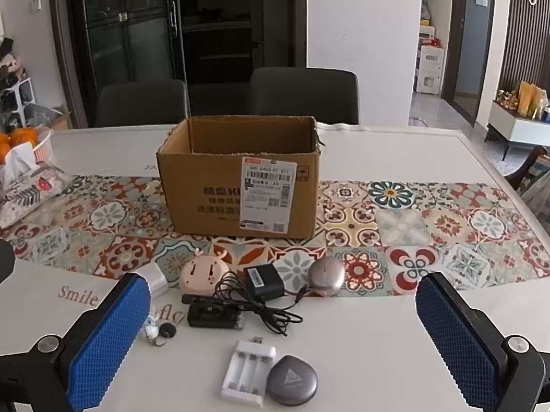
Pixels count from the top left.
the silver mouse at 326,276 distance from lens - 41 cm
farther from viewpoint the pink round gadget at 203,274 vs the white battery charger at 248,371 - the pink round gadget
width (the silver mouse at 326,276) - 5 cm
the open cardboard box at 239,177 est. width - 23 cm
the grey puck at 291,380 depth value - 29 cm
